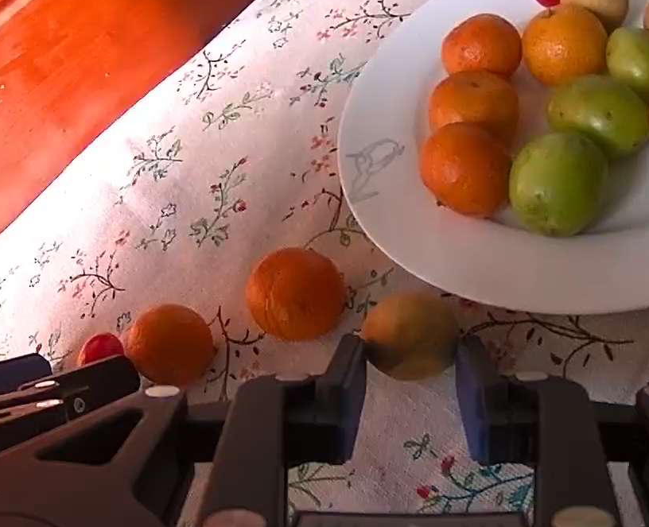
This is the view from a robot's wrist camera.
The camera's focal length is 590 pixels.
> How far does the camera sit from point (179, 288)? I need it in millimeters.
Roughly 252 millimeters.
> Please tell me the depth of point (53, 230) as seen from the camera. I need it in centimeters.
Roughly 33.9 centimeters.
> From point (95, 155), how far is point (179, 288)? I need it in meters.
roughly 0.166 meters
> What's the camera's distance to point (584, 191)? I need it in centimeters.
The depth is 15.3 centimeters.
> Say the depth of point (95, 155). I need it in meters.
The camera is 0.366 meters from point (95, 155).
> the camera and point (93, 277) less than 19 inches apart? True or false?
True
